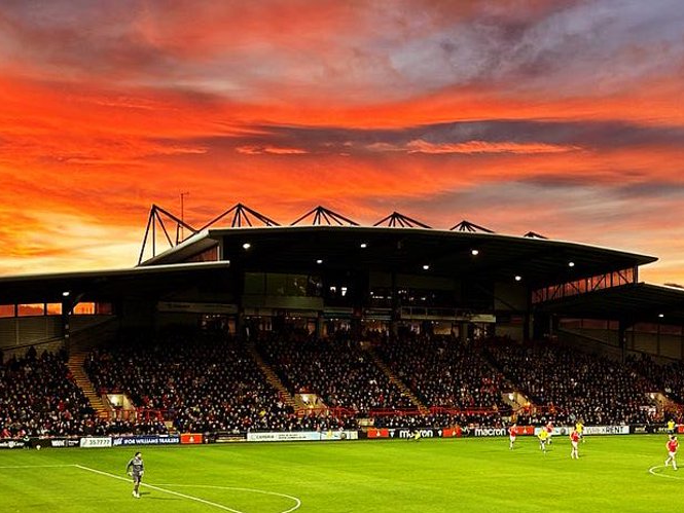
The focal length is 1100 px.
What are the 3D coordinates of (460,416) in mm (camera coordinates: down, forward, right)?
(10827, 73977, 7989)

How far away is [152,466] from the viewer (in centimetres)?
4831

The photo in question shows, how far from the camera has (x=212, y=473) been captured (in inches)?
1765

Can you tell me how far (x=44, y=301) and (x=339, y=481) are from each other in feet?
123

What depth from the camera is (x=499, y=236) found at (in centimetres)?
7464

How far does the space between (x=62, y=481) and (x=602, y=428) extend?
1801 inches

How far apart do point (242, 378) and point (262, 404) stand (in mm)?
4276

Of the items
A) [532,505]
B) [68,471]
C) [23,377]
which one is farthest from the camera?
[23,377]

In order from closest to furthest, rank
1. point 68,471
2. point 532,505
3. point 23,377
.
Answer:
point 532,505 → point 68,471 → point 23,377

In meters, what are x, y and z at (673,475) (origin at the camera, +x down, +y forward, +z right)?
(9.10, 45.29, 13.76)

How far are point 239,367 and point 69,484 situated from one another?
119ft

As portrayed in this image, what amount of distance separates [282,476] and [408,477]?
5.02 meters

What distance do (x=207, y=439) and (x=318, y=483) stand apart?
24090mm

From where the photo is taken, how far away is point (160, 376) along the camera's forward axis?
72458mm

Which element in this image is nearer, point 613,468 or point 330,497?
point 330,497

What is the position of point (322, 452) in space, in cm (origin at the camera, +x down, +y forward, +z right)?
(1016, 5690, -100)

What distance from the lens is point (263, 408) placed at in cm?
7025

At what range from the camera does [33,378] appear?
68.2m

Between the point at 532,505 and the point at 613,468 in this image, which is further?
the point at 613,468

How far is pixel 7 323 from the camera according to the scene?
73.7m

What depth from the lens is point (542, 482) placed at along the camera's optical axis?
138 ft

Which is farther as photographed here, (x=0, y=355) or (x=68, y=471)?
(x=0, y=355)

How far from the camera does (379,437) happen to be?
7046 cm
